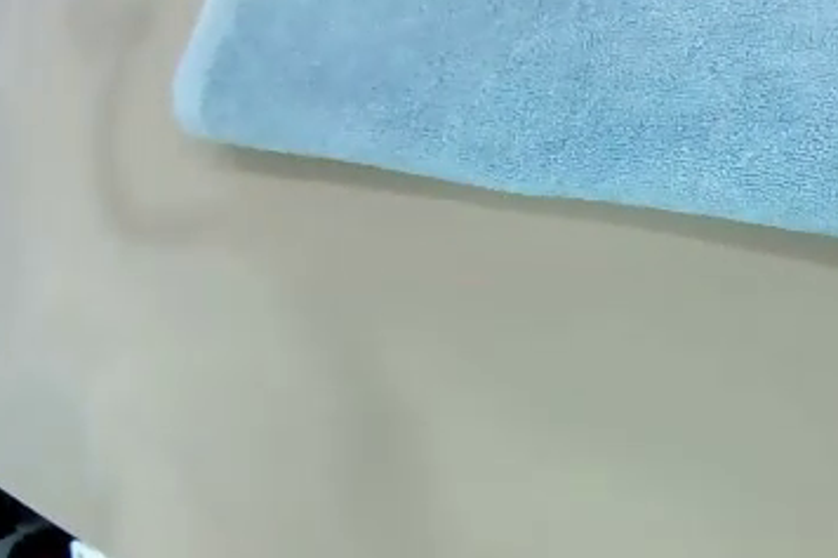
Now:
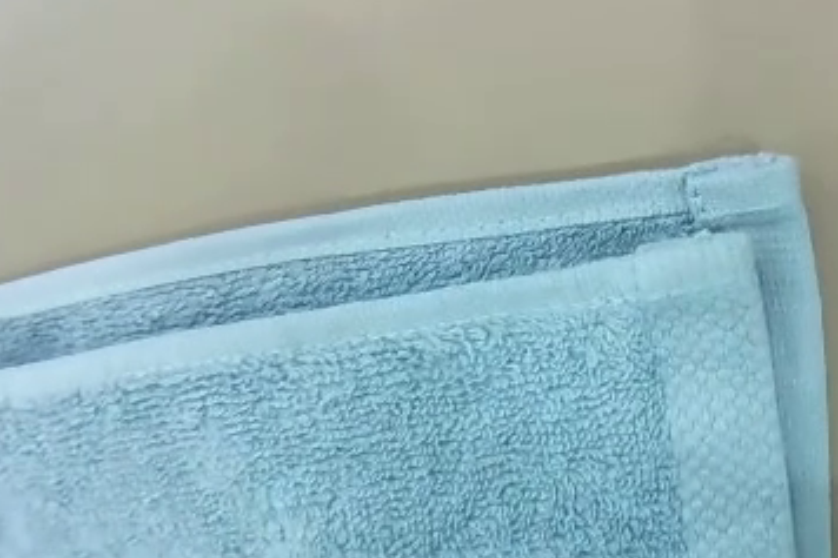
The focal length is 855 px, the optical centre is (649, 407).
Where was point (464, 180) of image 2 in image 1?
out of view
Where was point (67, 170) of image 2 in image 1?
out of view
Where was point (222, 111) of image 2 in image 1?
out of view
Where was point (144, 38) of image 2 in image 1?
out of view
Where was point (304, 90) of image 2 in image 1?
out of view
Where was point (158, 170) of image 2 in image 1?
out of view
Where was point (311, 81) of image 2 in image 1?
out of view
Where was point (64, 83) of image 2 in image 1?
out of view
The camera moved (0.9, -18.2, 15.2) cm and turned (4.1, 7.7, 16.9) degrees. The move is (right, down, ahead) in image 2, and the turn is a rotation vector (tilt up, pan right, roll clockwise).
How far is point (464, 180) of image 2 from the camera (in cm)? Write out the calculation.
Same point in image 1: out of view, so can't triangulate
Depth by eye ~ 13.5 cm
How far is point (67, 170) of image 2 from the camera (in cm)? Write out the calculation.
Same point in image 1: out of view, so can't triangulate
Depth by eye ~ 14.0 cm
